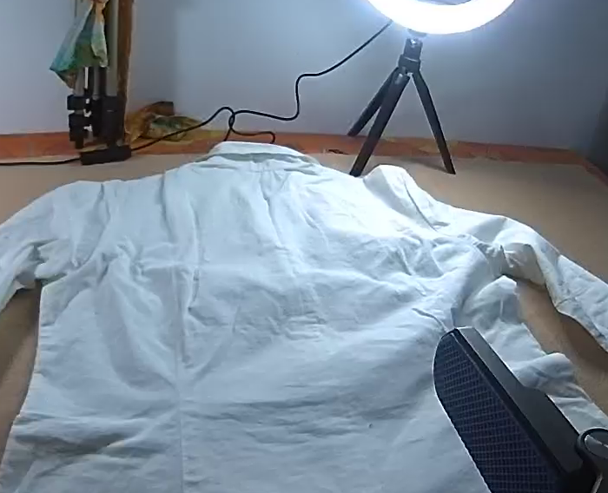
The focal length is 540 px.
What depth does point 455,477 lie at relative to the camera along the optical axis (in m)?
0.33

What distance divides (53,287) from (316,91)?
1.699 feet

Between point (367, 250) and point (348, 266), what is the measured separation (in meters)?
0.03

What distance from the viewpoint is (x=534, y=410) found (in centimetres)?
8.9

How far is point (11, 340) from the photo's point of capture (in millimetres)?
378

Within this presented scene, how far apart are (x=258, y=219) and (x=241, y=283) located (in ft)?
0.38

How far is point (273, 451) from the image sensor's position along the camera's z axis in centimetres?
33.7

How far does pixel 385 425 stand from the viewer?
366 millimetres

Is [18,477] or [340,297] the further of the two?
[340,297]

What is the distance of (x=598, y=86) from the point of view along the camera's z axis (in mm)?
926

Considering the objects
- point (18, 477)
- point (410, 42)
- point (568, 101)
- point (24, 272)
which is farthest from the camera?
point (568, 101)

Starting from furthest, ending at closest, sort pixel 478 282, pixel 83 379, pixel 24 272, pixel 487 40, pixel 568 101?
pixel 568 101
pixel 487 40
pixel 478 282
pixel 24 272
pixel 83 379

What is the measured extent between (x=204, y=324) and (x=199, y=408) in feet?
0.28

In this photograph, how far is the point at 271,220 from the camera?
1.873 ft

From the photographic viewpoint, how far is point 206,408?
0.36 m

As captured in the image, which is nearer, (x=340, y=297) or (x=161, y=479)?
(x=161, y=479)

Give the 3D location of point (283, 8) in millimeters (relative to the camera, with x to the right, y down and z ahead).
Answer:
(-22, -335, 704)

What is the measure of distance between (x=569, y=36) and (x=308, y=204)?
2.089 feet

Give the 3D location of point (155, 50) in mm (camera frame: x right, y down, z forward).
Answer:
(-206, -275, 695)

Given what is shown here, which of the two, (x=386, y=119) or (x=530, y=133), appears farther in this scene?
(x=530, y=133)

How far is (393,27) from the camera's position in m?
0.76

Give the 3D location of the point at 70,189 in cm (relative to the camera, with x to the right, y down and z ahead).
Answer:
(-25.4, -5.9, 54.2)

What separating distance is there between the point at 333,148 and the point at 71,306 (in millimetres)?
485
